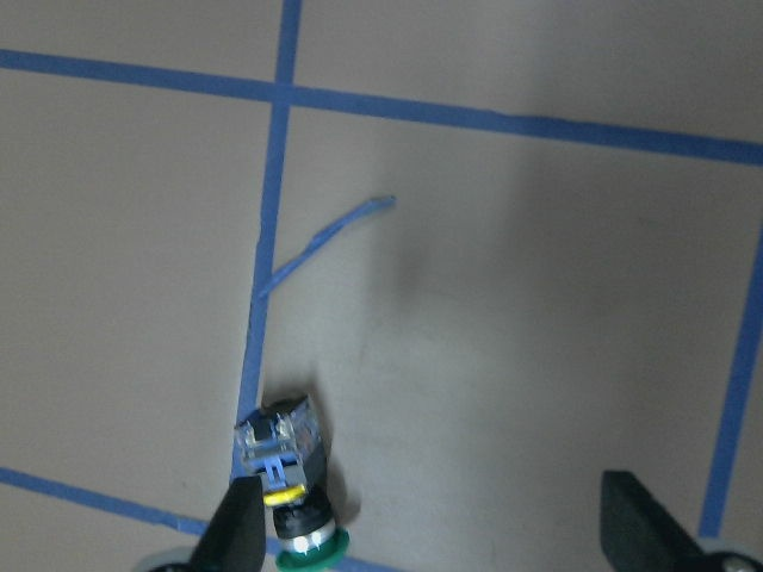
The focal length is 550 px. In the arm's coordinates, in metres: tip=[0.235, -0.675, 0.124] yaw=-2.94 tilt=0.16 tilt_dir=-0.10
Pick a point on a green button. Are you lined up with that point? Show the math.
Green button: at (312, 554)
Spot straight below the gripper: (447, 384)
Offset right in the picture: about -0.065 m
Offset up in the picture: about -0.078 m
Picture right, in the arm's axes = (cos(yaw), sin(yaw)) = (cos(-2.94), sin(-2.94)) = (-0.980, -0.200)
Picture up, in the arm's axes = (-sin(yaw), cos(yaw)) = (0.200, -0.980)
Move = offset right * picture right + offset up * picture up = -0.065 * (-0.980, -0.200) + (-0.078) * (0.200, -0.980) = (0.048, 0.089) m
New position = tip + move = (0.235, -0.675) + (0.048, 0.089) = (0.283, -0.586) m
Distance to move = sqrt(0.048^2 + 0.089^2) = 0.101 m
Lined up (within 0.02 m)? 0.101 >= 0.02, so no
